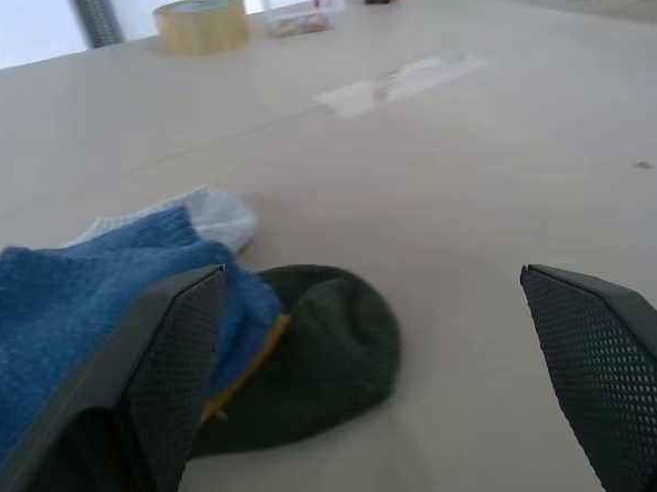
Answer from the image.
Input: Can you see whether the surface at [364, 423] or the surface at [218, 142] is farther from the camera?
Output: The surface at [218, 142].
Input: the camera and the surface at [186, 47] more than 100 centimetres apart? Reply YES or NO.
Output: NO.
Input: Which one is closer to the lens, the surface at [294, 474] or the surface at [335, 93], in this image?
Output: The surface at [294, 474].
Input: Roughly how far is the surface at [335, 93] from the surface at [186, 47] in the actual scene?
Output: 25.8 centimetres.
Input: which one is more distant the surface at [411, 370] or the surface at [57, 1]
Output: The surface at [57, 1].
